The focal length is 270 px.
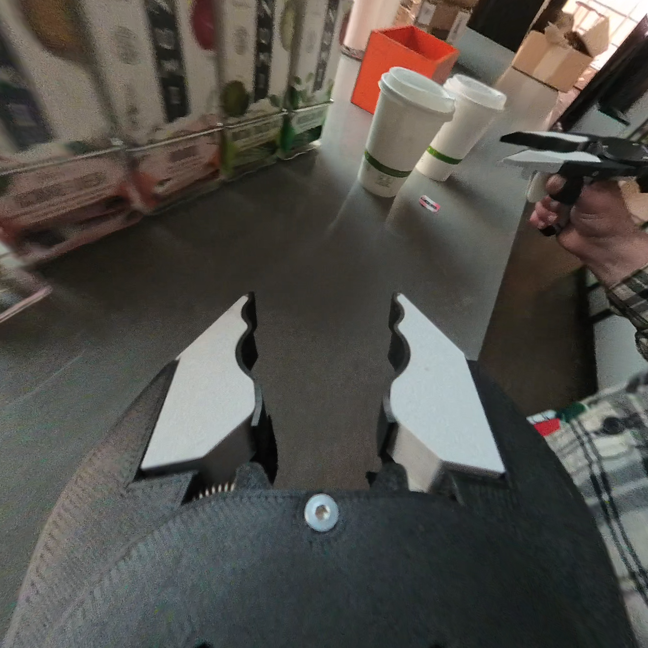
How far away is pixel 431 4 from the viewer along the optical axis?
875mm

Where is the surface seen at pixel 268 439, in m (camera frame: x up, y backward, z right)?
(-0.076, -0.178, -0.036)

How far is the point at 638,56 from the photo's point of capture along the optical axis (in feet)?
12.77

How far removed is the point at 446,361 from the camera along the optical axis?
0.292 ft

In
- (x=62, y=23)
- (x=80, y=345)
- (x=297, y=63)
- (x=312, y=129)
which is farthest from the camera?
(x=312, y=129)

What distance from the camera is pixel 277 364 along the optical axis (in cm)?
20.8

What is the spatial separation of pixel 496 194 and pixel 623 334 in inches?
90.02

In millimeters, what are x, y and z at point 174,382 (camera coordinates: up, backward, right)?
(-18, -81, -45)

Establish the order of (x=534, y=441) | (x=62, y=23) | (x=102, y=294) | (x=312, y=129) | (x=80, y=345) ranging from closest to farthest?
(x=534, y=441), (x=62, y=23), (x=80, y=345), (x=102, y=294), (x=312, y=129)

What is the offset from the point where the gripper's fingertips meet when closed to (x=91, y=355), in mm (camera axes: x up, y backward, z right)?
(-36, -25, -151)

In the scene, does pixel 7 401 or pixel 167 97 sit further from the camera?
pixel 167 97

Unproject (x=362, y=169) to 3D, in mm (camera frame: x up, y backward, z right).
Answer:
(212, -374, 54)

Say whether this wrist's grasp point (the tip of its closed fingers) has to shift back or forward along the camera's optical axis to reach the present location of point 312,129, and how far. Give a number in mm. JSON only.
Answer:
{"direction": "forward", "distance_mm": 203}

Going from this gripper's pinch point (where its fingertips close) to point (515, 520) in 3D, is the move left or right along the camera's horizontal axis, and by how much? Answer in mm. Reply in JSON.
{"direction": "right", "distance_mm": 36}

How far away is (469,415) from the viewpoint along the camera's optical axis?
0.234 feet

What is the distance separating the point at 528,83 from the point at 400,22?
86.3cm

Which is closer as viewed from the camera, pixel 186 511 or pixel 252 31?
pixel 186 511

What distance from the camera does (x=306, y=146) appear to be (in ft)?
1.22

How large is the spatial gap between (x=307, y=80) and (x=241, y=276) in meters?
0.23

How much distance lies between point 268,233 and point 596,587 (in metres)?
0.29

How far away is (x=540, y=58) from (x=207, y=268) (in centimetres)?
213.9

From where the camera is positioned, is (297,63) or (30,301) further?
(297,63)

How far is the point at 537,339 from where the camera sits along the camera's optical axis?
78.44 inches

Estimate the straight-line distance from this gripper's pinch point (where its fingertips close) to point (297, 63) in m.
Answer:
0.27

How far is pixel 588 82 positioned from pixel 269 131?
6.84m

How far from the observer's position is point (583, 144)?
1.178 ft

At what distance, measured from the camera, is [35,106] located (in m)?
0.14
